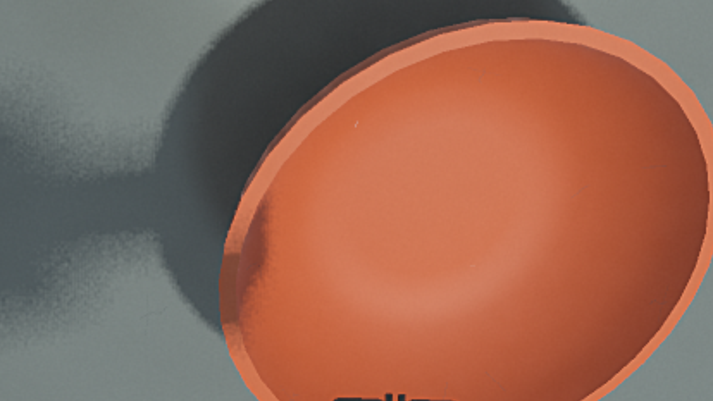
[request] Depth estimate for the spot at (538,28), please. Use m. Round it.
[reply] 0.14 m
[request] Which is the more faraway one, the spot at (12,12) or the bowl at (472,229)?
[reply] the bowl at (472,229)
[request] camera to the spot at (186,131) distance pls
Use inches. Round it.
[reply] 7 in
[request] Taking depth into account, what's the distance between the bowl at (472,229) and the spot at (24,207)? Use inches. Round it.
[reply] 4 in
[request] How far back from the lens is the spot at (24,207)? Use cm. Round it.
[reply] 17 cm
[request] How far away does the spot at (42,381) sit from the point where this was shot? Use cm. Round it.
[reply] 19 cm
